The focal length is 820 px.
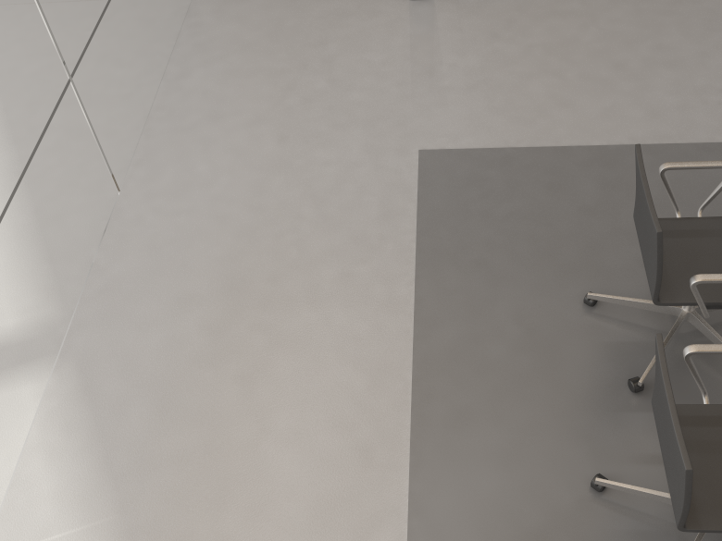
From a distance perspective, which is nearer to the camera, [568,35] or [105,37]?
[105,37]

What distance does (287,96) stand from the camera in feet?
14.9

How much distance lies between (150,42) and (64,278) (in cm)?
167

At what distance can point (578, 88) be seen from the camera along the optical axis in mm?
4353

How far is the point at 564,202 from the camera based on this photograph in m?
3.82

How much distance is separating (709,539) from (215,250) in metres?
2.34

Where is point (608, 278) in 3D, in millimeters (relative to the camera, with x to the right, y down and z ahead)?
(1053, 35, 3507)

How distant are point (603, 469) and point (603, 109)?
2.02m

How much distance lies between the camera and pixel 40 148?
3343 millimetres

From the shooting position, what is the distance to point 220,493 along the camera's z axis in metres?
3.04

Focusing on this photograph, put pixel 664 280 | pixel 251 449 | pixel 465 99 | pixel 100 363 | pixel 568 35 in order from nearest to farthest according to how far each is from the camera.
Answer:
pixel 664 280
pixel 251 449
pixel 100 363
pixel 465 99
pixel 568 35

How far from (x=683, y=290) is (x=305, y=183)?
6.22 ft

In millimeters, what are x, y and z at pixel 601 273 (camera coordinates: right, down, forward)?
(1029, 11, 3531)

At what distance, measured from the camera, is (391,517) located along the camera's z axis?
292cm

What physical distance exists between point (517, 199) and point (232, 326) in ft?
4.75

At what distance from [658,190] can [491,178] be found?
0.77 m

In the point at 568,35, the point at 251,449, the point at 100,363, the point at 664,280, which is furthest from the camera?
the point at 568,35

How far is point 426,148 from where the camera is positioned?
13.6 feet

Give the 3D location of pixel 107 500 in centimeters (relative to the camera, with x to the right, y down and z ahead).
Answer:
(-94, 85, 306)

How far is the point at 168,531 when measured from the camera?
296 centimetres

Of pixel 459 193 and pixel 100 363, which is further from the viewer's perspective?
pixel 459 193

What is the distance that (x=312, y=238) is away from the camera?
151 inches
